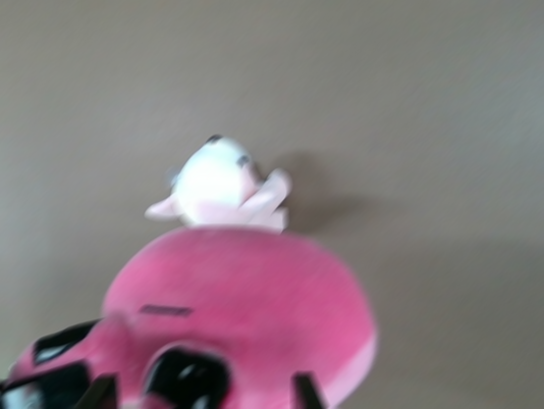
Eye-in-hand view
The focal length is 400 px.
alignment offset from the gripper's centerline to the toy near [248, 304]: 0.02 m right; 0.03 m up
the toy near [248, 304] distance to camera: 0.16 m
